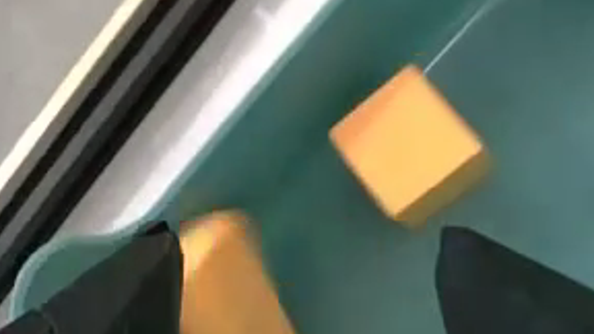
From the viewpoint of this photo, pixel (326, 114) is 194 millimeters away.
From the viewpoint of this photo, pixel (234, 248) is 176 millimeters away.
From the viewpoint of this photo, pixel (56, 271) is 158 millimeters away.
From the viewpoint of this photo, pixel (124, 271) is 85 millimeters away.
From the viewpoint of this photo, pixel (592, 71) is 192 millimeters away.
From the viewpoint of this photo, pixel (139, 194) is 240 millimeters away.
